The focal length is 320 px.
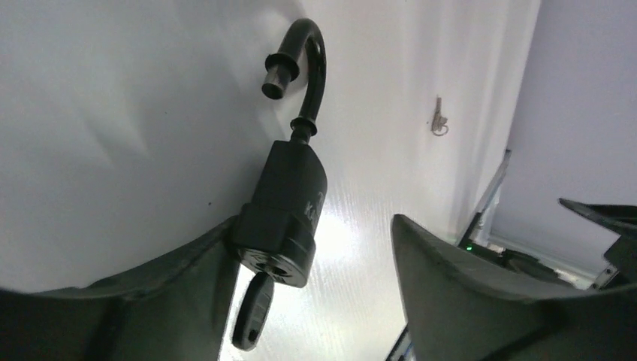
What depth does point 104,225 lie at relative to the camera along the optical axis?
0.345ft

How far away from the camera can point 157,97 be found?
10.6 cm

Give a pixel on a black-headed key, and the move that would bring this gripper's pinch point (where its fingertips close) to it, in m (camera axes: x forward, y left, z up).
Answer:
[252,320], offset (-0.025, 0.024, -0.036)

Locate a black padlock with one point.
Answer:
(289, 203)

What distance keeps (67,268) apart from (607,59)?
31.01 inches

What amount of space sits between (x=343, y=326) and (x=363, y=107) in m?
0.202

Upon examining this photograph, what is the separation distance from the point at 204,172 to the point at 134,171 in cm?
2.7

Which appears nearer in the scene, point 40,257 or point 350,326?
point 40,257

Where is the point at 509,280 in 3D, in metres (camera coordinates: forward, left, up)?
(0.076, -0.045, -0.024)

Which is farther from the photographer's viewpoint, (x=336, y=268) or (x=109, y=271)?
(x=336, y=268)

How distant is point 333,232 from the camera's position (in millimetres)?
226

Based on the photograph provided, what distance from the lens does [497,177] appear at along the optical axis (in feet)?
2.384

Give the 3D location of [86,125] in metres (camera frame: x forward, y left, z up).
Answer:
(0.093, 0.068, 0.016)

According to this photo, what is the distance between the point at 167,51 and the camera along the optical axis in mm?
104

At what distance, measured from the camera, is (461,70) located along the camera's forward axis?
332 millimetres

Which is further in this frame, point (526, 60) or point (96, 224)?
point (526, 60)

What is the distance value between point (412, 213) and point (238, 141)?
258 millimetres

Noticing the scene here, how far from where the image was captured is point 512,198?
860 millimetres

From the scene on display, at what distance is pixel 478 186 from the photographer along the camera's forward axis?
0.621m
